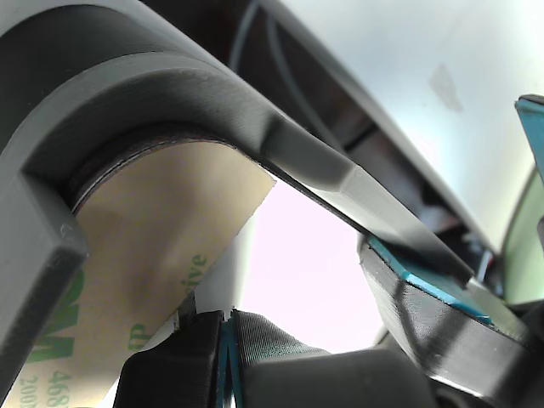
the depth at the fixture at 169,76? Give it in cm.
9.9 centimetres.
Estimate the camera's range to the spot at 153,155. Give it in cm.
9.6 centimetres.
